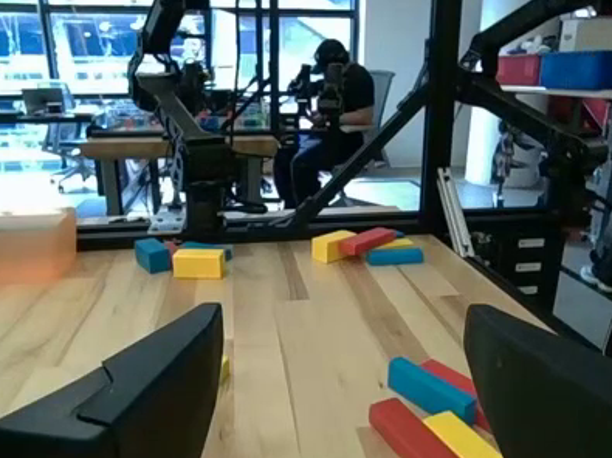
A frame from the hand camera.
Suppose a hand presses on the camera-view right side of the blue block at pixel [426, 390] and shoves it sideways; will the blue block at pixel [426, 390] go away from the gripper or toward the gripper?
toward the gripper
If the left half of the photo were blacked out, could you still see the blue block at pixel [426, 390]?
yes
